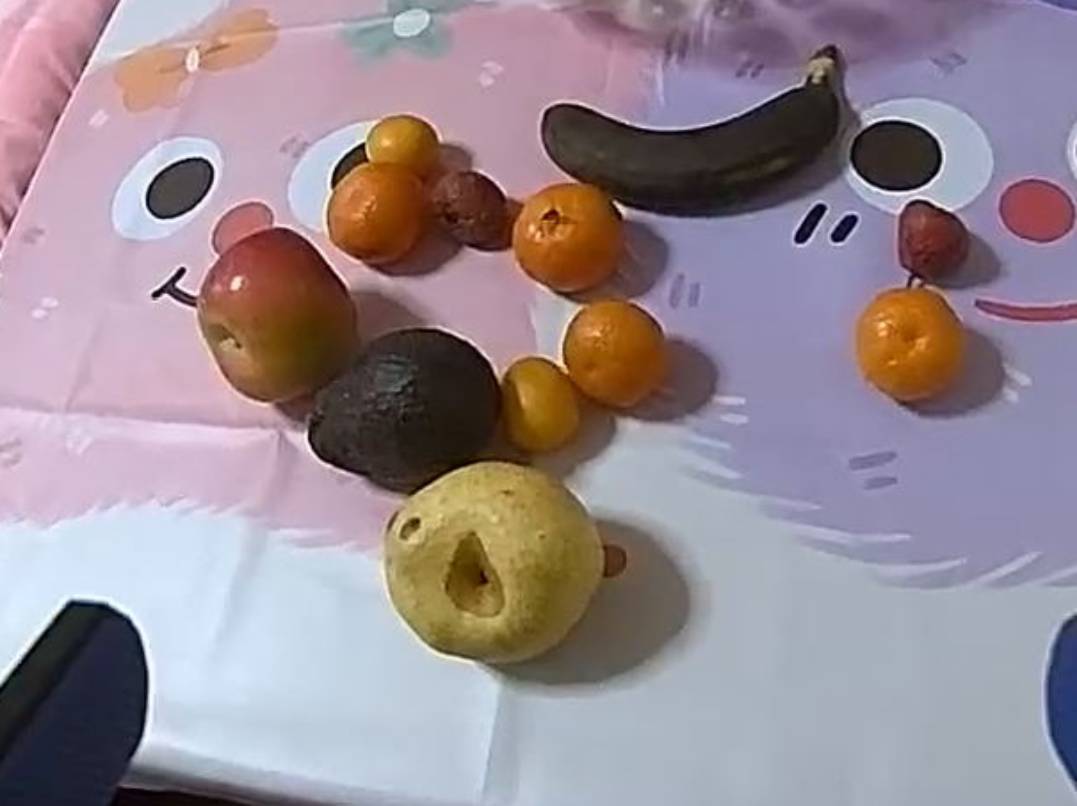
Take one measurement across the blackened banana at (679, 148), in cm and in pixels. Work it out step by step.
Real size ≈ 12.3 cm
Endpoints: (564, 172), (843, 114)
Apparent size = √((843 - 564)² + (172 - 114)²) = 285 px
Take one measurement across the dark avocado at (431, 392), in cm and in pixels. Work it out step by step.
Real size ≈ 6.6 cm
Endpoints: (351, 470), (477, 349)
Apparent size = √((477 - 351)² + (470 - 349)²) = 175 px
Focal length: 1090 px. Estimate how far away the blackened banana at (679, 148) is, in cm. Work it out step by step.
Distance = focal length · real size / apparent size = 1090 · 12.3 / 285 = 47.0 cm
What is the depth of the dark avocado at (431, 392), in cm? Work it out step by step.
Distance = focal length · real size / apparent size = 1090 · 6.6 / 175 = 41.1 cm
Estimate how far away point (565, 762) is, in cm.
34.9
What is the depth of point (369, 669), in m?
0.381
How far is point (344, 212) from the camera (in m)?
0.465
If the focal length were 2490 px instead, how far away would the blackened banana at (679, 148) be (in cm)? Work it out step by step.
Distance = focal length · real size / apparent size = 2490 · 12.3 / 285 = 107.5 cm
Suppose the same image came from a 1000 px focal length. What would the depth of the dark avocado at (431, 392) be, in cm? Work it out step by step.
Distance = focal length · real size / apparent size = 1000 · 6.6 / 175 = 37.7 cm
